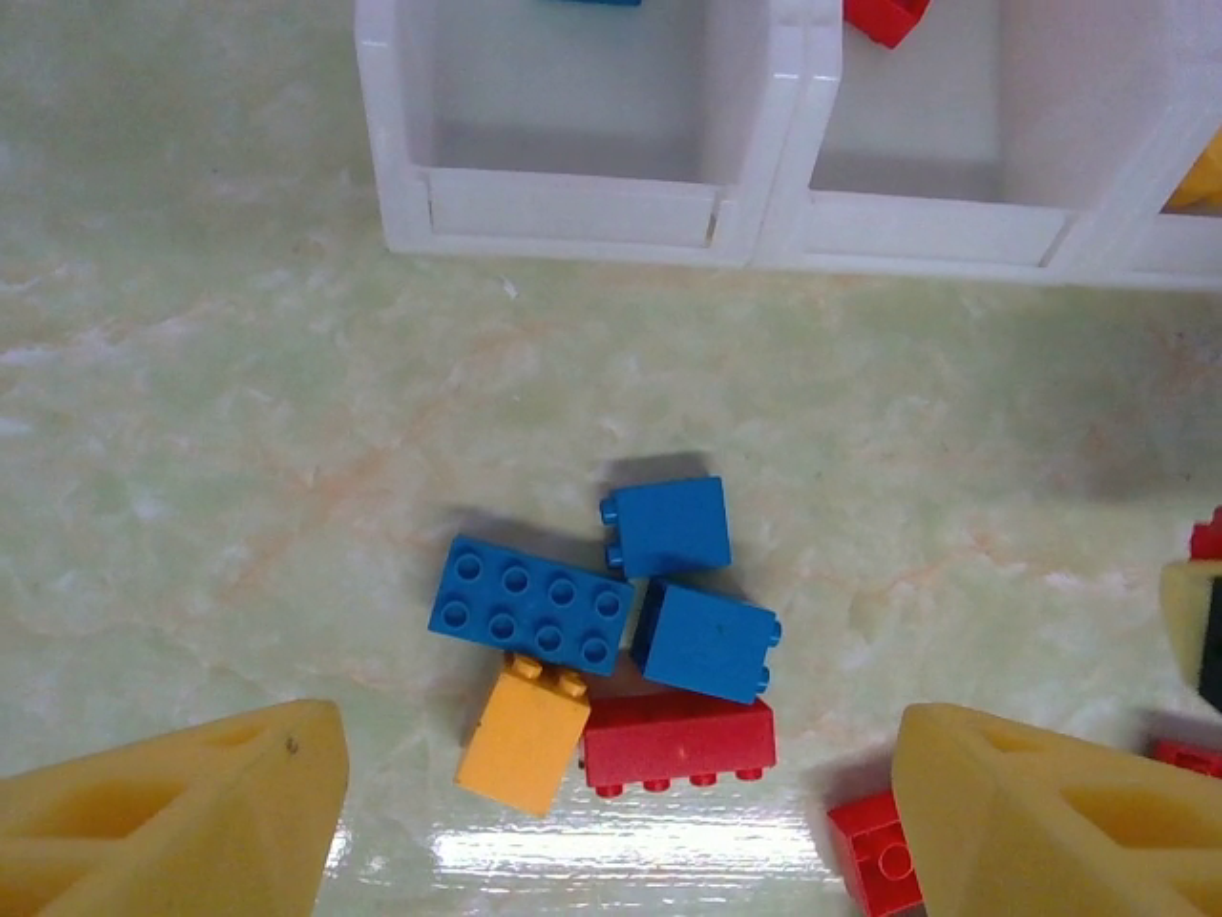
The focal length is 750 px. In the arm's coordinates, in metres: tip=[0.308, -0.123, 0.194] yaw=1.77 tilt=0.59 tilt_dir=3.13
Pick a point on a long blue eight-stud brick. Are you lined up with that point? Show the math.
Long blue eight-stud brick: pixel (554, 612)
Where the gripper would land: (555, 577)
Error right in the image ≈ 0.000 m
Error up in the image ≈ -0.011 m
Image right, in the arm's axes = (cos(yaw), sin(yaw)) = (cos(1.77), sin(1.77)) = (-0.198, 0.980)
Image up, in the arm's axes = (-sin(yaw), cos(yaw)) = (-0.980, -0.198)
Move = error right × image right + error up × image up = 0.000 × (-0.198, 0.980) + (-0.011) × (-0.980, -0.198) = (0.011, 0.002) m
Goal = tip + move = (0.308, -0.123) + (0.011, 0.002) = (0.319, -0.121) m
Length of the move = √(0.011² + 0.002²) = 0.011 m
Lined up (within 0.02 m)? 0.011 < 0.02, so yes
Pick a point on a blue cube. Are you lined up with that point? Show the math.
Blue cube: pixel (673, 530)
Where the gripper would land: (555, 577)
Error right in the image ≈ 0.041 m
Error up in the image ≈ 0.016 m
Image right, in the arm's axes = (cos(yaw), sin(yaw)) = (cos(1.77), sin(1.77)) = (-0.198, 0.980)
Image up, in the arm's axes = (-sin(yaw), cos(yaw)) = (-0.980, -0.198)
Move = error right × image right + error up × image up = 0.041 × (-0.198, 0.980) + 0.016 × (-0.980, -0.198) = (-0.024, 0.037) m
Goal = tip + move = (0.308, -0.123) + (-0.024, 0.037) = (0.284, -0.086) m
Length of the move = √((-0.024)² + 0.037²) = 0.044 m
Lined up (within 0.02 m)? 0.044 ≥ 0.02, so no
